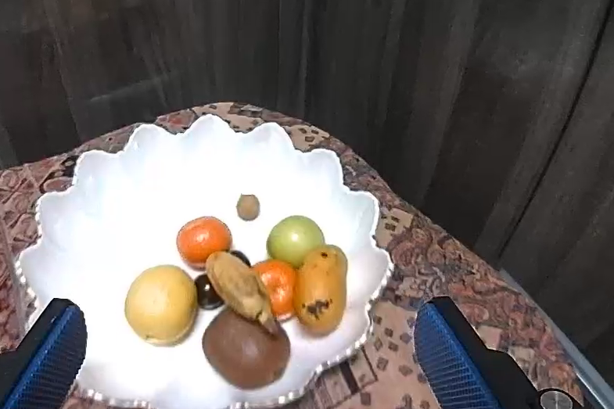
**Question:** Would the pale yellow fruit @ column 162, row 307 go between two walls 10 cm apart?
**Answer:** yes

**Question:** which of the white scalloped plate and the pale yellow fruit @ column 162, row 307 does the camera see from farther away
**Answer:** I think the white scalloped plate.

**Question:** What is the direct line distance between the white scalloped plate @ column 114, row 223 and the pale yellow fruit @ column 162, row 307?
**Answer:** That's roughly 12.4 cm.

